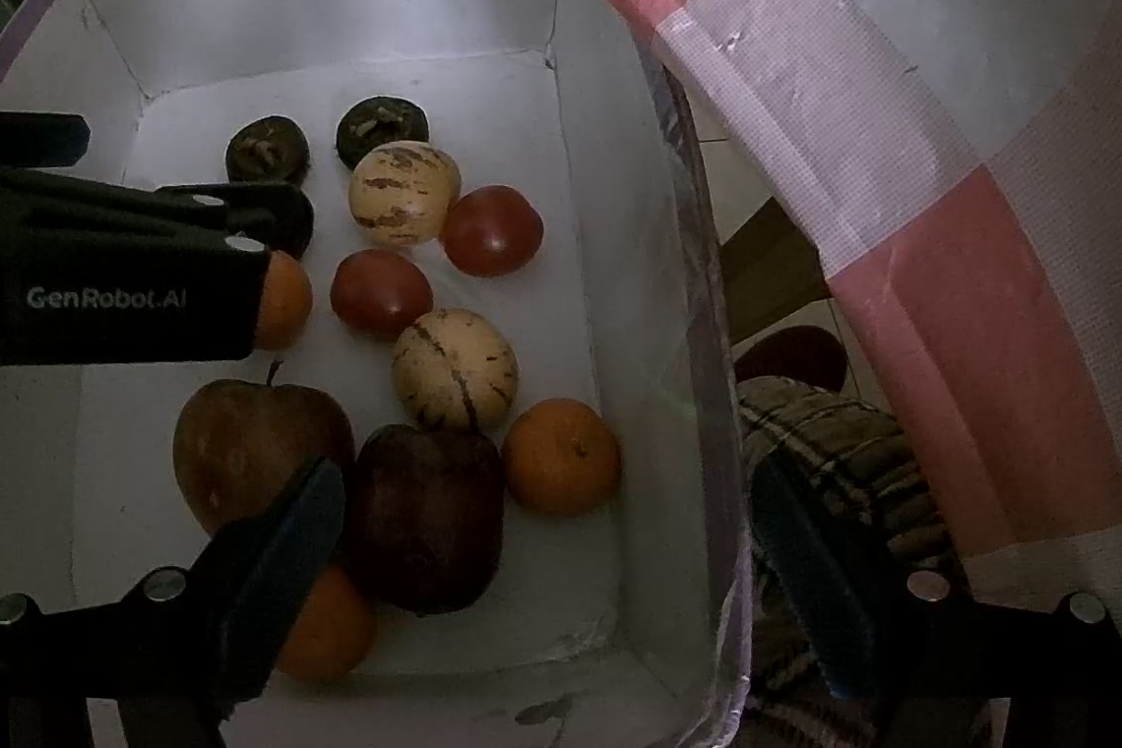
Is the breadth of the smaller orange at (559, 448) smaller than 50 millimeters?
A) Yes B) No
Answer: A)
Tell me the width of the red tomato at (494, 230) in the real world.
A) 37 millimeters B) 58 millimeters
Answer: A)
The dark round fruit at (385, 119) from the red tomato at (494, 230), distance?
A) 129 millimeters B) 73 millimeters
Answer: B)
